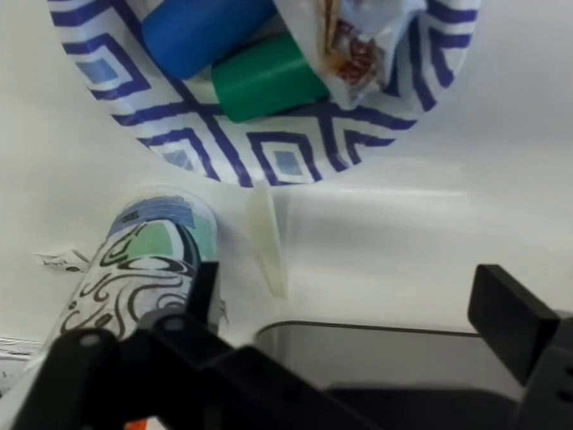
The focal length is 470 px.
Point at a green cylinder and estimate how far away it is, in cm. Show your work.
Location: (268, 79)
Endpoints: (249, 48), (280, 112)
Span in the image = sqrt((280 - 249)**2 + (112 - 48)**2) = 71 px
Real span ~ 2.9 cm
Depth = focal length * real span / span in the image = 470 * 2.9 / 71 = 19.2 cm
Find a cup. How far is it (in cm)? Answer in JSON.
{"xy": [144, 255], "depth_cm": 22.6}
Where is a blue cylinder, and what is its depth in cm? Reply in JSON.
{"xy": [201, 32], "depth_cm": 17.7}
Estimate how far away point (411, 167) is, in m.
0.248
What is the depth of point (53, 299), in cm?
36.2
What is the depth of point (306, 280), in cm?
32.6
